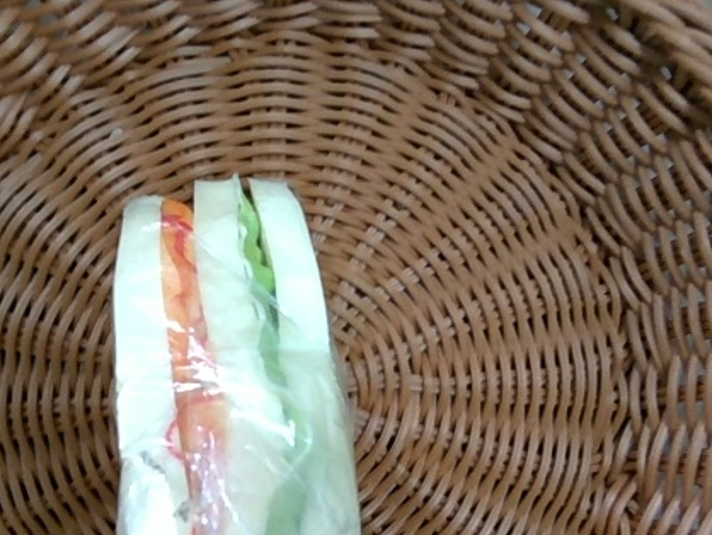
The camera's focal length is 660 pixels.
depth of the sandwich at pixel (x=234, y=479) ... 4.9 inches.
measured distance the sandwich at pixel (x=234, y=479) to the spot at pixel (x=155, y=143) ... 4.5 inches.
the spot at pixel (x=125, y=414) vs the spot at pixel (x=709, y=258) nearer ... The spot at pixel (x=125, y=414).
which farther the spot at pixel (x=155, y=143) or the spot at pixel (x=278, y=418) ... The spot at pixel (x=155, y=143).
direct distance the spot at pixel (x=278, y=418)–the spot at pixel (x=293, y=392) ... 0.3 inches.
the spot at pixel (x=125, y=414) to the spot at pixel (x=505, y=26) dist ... 5.8 inches.
